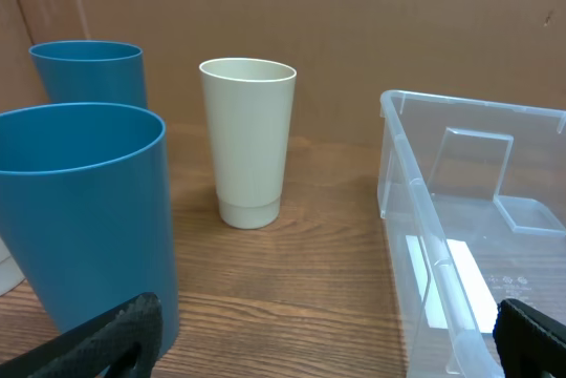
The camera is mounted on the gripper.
Panning which way, right or left, would carry the blue cup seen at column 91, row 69 out of view before it ever reaches the centre?
=> right
If one sentence says the container seen at column 513, row 179 is not left of centre and another says the container seen at column 513, row 179 is not right of centre, which sentence is wrong, the first or the second?
=> the second
To push the blue cup off the farther of the photo's left and right edges, which side of it do I poke, left or right?
=> left
Which half of the photo, left or right, would you crop off to get rid of the part of the container seen at column 513, row 179?
=> right
